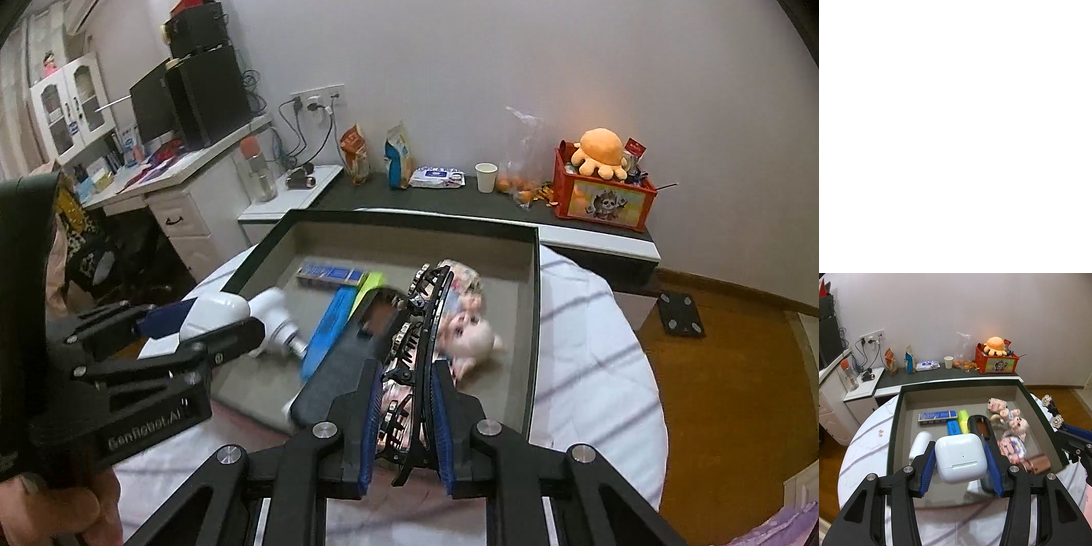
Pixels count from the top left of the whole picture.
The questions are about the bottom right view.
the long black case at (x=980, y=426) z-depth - 0.227 m.
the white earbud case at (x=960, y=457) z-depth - 0.094 m.
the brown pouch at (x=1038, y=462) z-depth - 0.157 m.
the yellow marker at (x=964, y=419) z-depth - 0.246 m.
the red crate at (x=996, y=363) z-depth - 0.932 m.
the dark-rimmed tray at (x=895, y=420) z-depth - 0.207 m.
